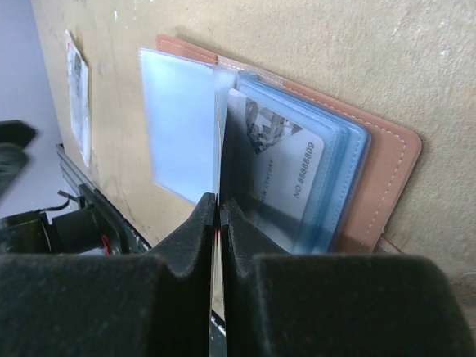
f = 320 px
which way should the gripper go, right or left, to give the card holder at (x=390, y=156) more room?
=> Left
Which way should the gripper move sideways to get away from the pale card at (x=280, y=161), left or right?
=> Left
